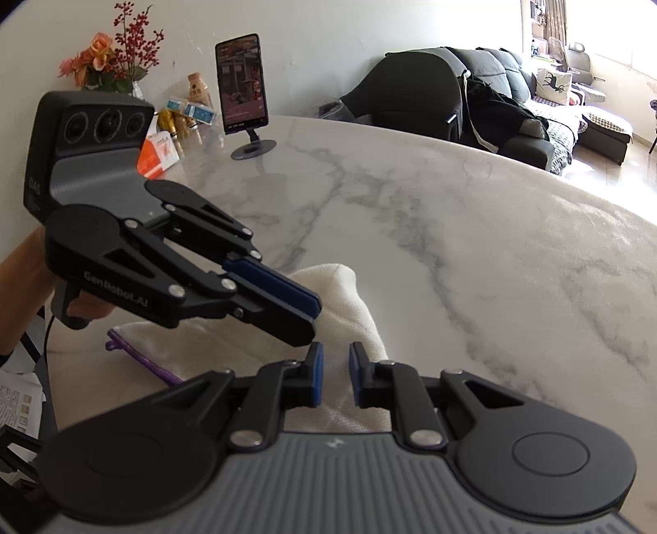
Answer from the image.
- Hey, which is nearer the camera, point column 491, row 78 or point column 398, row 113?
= point column 398, row 113
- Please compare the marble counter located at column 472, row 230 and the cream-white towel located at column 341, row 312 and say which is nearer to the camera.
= cream-white towel
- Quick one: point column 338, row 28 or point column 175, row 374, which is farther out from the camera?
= point column 338, row 28
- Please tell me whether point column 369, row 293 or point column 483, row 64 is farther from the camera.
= point column 483, row 64
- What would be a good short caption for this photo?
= Grippers and cloth at a marble-look table
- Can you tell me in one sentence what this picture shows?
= Two black grippers, one of them held by a person, are at a pale marble-look table with a folded cream cloth on it, and a dark sofa stands in the background.
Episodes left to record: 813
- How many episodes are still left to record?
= There are 813 episodes left to record.
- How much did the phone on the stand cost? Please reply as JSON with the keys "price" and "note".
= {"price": null, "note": "The photo can't show what the phone cost."}
